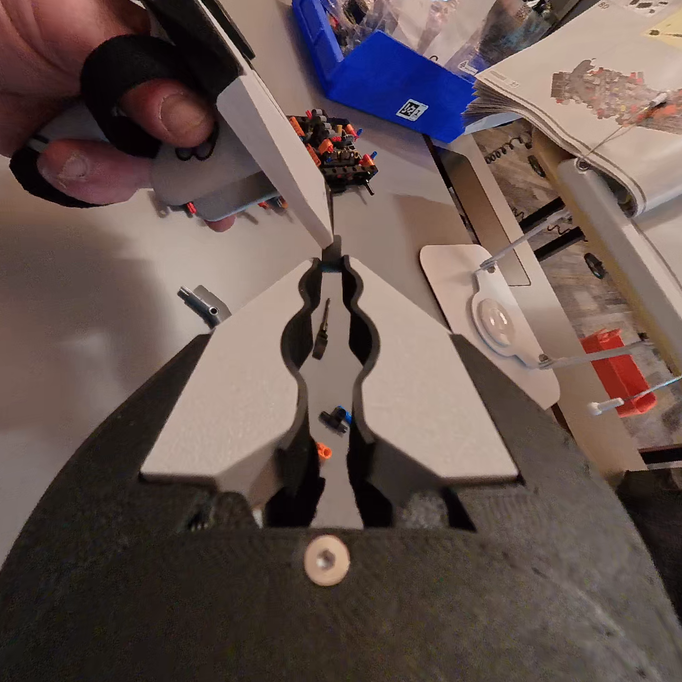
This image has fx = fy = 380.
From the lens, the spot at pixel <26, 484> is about 18.7cm away.
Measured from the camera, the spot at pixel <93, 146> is 15.1cm away.
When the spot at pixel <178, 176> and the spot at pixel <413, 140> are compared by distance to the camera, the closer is the spot at pixel <178, 176>.
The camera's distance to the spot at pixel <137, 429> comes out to 7.2cm.
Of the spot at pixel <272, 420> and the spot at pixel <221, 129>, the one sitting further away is the spot at pixel <221, 129>.
